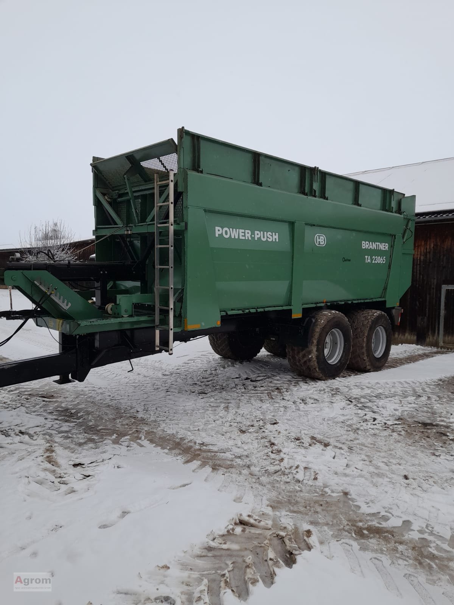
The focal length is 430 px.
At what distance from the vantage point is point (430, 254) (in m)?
11.3

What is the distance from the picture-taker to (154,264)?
5691 mm

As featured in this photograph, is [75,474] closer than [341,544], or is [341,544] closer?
[341,544]

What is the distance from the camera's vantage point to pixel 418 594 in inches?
98.2

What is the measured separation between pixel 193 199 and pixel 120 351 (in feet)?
6.35

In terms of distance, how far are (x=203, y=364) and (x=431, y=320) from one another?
6594 mm

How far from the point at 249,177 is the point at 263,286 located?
4.78ft

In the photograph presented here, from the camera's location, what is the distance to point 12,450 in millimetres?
4266

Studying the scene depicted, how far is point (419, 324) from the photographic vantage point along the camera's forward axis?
11555mm

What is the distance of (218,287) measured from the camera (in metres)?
5.40

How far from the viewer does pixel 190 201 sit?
496 centimetres

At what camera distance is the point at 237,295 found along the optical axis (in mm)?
5652

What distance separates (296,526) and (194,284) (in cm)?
282

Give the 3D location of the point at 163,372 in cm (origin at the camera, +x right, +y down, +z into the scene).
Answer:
(-111, 122, 762)

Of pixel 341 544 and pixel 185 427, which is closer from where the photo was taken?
pixel 341 544

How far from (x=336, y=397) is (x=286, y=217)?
2.66 metres

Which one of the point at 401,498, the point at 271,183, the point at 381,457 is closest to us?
the point at 401,498

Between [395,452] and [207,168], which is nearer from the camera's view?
[395,452]

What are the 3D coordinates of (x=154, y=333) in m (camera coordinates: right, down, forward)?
(-0.88, 0.37, 5.26)

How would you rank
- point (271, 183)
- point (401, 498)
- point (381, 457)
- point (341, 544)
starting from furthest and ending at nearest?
point (271, 183)
point (381, 457)
point (401, 498)
point (341, 544)

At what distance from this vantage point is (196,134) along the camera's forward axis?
511cm

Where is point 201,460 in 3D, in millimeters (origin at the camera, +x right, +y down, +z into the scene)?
(-242, 1519, 4184)

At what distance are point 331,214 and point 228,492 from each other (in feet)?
15.9
